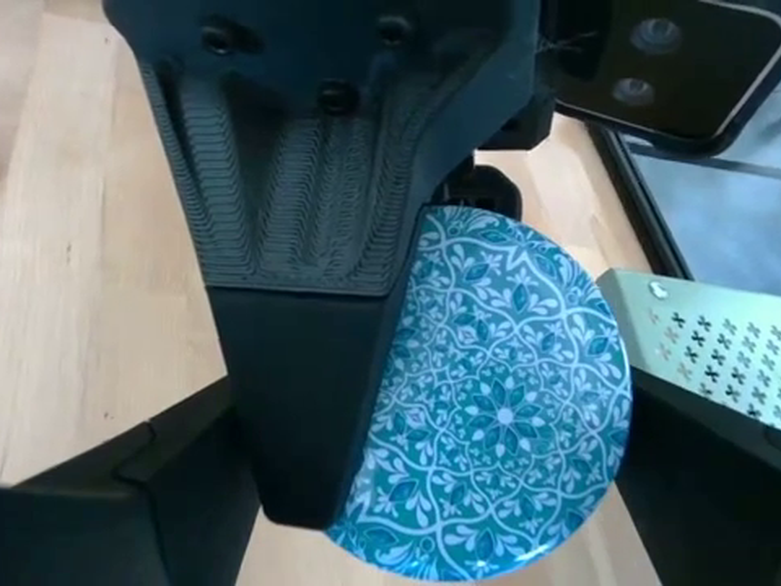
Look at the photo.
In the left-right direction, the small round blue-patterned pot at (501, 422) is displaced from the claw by 7 mm to the right.
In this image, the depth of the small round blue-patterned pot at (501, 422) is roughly 84 mm.
